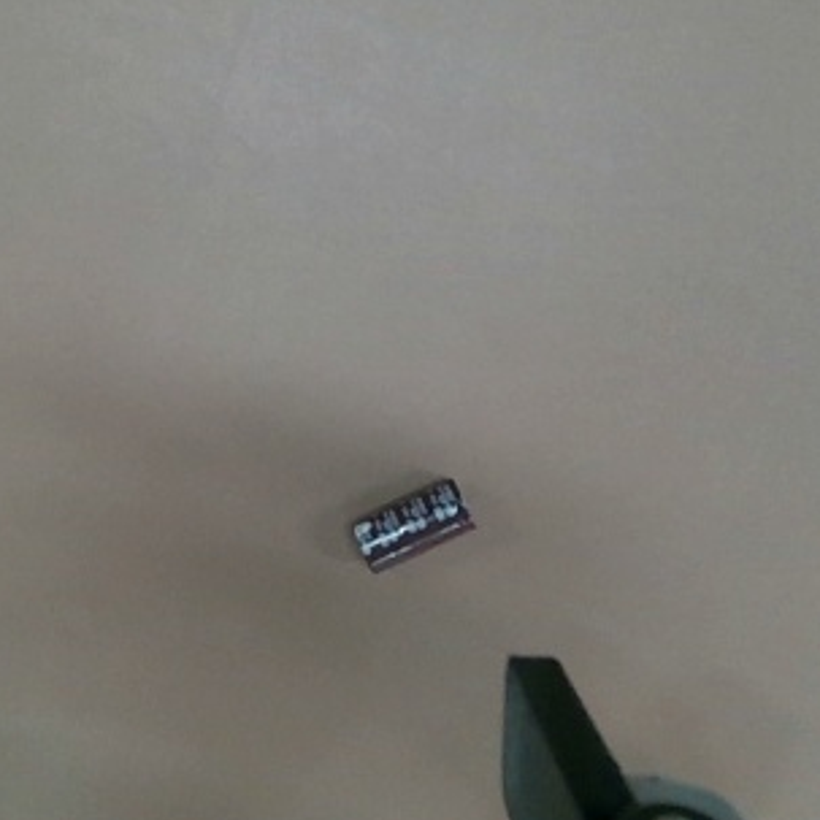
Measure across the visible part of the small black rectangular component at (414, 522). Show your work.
Real span ≈ 6.0 cm
Edge pixels: (357, 549), (460, 501)
Span in pixels = √((460 - 357)² + (549 - 501)²) = 114 px
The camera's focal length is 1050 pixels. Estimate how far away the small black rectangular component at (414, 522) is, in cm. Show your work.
Distance from the camera = focal length · real span / span in pixels = 1050 · 6.0 / 114 = 55.3 cm
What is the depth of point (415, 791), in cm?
59.3
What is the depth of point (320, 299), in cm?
57.3
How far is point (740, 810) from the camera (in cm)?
58.7
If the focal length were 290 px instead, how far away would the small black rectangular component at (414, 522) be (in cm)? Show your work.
Distance from the camera = focal length · real span / span in pixels = 290 · 6.0 / 114 = 15.3 cm
